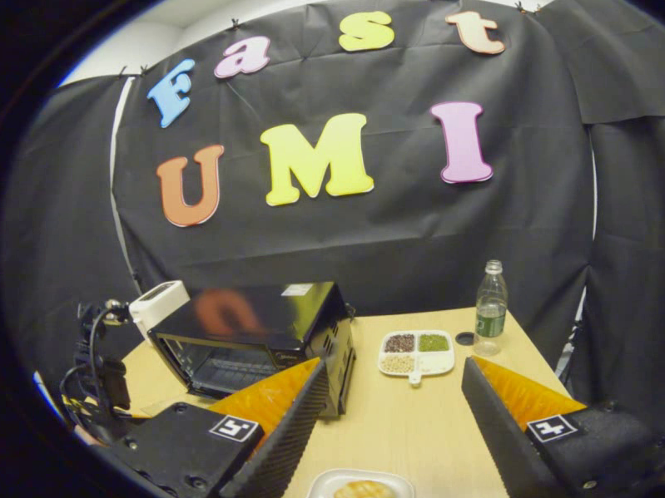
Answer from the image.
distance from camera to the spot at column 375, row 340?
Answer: Roughly 58.6 centimeters.
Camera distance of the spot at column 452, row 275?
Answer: Estimated at 78.0 centimeters.
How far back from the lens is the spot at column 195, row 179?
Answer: Around 88.3 centimeters.
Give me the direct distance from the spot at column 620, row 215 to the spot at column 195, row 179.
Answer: Approximately 143.9 centimeters.
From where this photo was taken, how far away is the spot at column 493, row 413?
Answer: 7.3 centimeters.
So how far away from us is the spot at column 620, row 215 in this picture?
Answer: Approximately 42.8 centimeters.
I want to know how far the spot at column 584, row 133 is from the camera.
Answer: Its depth is about 51.5 centimeters.
